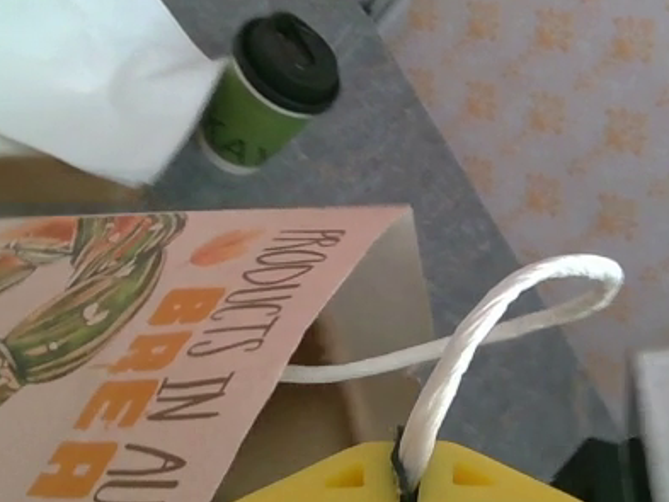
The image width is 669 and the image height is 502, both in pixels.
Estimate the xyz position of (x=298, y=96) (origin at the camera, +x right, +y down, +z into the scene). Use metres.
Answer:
(-0.025, -0.113, 0.490)

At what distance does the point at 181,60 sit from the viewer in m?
0.537

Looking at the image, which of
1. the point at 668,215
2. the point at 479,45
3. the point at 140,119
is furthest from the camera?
the point at 479,45

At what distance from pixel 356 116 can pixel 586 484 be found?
58.2 centimetres

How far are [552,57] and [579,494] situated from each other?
0.654m

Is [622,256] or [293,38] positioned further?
[622,256]

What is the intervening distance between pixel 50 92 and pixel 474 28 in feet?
1.701

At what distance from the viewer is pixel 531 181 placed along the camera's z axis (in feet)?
2.552

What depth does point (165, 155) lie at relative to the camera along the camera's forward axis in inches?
17.41

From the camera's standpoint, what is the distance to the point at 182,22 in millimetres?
636

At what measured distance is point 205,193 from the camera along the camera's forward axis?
54.9 cm

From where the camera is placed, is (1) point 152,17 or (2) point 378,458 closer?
(2) point 378,458

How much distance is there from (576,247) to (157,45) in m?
0.496

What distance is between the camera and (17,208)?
0.459 m

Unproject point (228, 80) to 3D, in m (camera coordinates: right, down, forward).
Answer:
(-0.078, -0.127, 0.505)

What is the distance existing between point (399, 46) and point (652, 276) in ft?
1.444

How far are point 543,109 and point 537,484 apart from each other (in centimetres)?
73.3

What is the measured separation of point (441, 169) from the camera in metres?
0.748

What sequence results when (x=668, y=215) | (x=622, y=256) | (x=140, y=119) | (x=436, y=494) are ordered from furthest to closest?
(x=622, y=256) > (x=668, y=215) > (x=140, y=119) > (x=436, y=494)

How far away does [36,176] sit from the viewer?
43.8 cm

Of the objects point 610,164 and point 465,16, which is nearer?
point 610,164

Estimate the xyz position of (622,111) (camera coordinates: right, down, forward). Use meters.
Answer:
(0.306, -0.149, 0.683)

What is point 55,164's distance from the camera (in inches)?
17.07
